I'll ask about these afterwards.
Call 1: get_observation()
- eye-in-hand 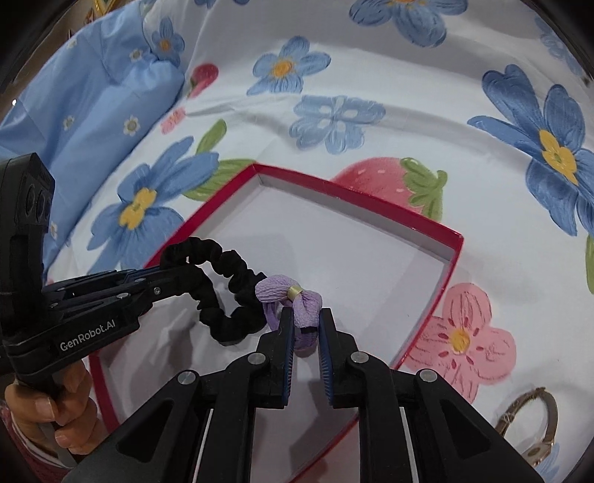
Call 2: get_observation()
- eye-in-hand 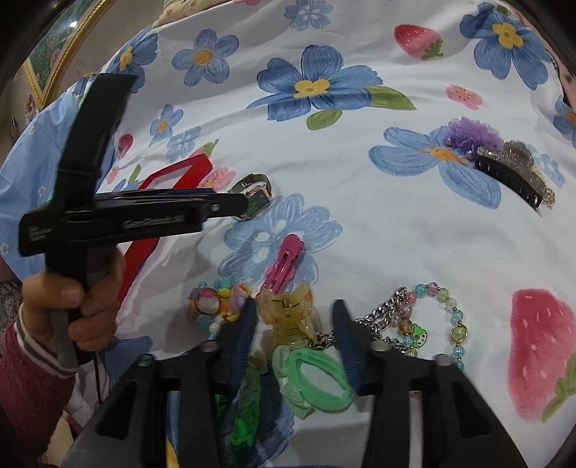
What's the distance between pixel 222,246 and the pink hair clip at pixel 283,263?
It comes to 3.0 inches.
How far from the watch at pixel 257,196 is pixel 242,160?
About 4.5 inches, straight-line.
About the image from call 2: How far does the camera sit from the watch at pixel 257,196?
The camera is 8.6 inches from the watch at pixel 257,196.
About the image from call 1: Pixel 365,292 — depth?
Depth: 5.7 inches.
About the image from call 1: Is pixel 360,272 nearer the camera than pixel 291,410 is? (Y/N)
N
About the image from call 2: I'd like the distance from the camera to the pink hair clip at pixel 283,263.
The camera is 6.7 inches from the pink hair clip at pixel 283,263.
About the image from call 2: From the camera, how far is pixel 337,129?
10.6 inches from the camera.
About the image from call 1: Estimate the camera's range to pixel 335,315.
About 5.6 inches from the camera.
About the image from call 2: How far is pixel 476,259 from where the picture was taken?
4.7 inches, roughly.
